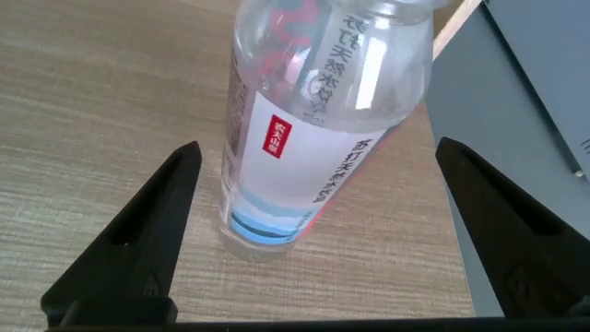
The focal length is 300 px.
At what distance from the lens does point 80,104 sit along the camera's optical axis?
229 mm

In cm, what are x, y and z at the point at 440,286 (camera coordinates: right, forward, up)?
(11.1, 22.5, -9.3)

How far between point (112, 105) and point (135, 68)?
4.3 cm

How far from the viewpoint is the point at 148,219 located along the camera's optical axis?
84mm

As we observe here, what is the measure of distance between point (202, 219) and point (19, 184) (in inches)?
4.55

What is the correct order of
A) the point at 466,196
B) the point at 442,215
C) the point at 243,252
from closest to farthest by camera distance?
the point at 466,196 < the point at 243,252 < the point at 442,215

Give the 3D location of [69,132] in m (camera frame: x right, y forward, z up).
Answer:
(-0.162, 0.216, 0.022)

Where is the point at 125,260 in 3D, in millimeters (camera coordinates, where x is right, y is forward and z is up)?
(-40, 72, -24)

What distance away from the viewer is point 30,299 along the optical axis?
0.163m

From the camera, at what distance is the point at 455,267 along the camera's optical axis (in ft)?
0.773

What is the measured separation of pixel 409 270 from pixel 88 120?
0.874 ft

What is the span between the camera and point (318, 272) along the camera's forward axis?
0.206m

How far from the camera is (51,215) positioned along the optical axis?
185mm

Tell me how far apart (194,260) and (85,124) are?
132 mm

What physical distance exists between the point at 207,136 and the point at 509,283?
0.700 ft

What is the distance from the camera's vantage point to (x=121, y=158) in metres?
0.216

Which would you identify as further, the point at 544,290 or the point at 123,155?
the point at 123,155

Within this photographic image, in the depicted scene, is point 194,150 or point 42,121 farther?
point 42,121

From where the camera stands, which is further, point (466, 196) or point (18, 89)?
point (18, 89)

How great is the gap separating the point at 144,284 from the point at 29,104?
8.90 inches

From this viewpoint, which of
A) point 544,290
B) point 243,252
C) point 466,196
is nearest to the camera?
point 544,290

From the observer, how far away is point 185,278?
18.6 cm

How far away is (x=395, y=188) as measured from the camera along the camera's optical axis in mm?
257
